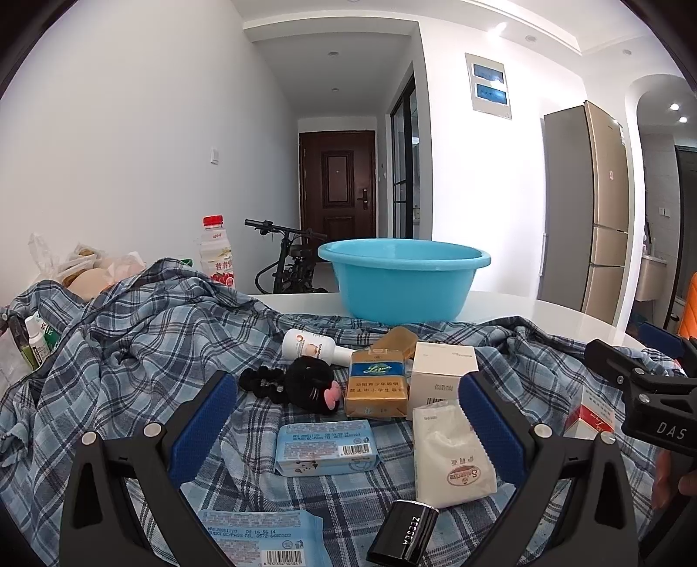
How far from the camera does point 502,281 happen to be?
1.695m

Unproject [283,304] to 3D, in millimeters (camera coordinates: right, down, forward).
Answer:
(-133, 19, 541)

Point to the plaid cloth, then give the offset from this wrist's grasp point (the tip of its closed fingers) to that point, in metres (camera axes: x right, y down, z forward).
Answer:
(144, 349), offset (-0.245, 0.031, 0.118)

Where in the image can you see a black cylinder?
[403,535]

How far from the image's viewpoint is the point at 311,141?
3741 millimetres

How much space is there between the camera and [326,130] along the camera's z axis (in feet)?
12.059

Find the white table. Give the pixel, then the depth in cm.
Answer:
(545,312), 46.5 cm

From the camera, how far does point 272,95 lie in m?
2.048

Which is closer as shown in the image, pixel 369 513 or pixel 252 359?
pixel 369 513

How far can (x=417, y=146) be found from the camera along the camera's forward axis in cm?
214.8

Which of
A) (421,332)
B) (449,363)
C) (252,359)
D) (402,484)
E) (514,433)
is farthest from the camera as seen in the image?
(421,332)

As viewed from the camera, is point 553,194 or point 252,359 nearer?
point 252,359

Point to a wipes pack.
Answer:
(262,539)

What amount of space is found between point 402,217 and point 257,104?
1.839 metres

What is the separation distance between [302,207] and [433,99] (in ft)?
10.080

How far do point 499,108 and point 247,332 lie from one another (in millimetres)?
2002

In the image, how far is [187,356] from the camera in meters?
0.261

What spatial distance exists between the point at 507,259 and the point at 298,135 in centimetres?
363.4

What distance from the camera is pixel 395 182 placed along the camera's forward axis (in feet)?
9.795

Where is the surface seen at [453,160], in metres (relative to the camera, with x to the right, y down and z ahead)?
(0.663, -0.844, 1.437)

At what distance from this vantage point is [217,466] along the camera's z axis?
0.544 feet
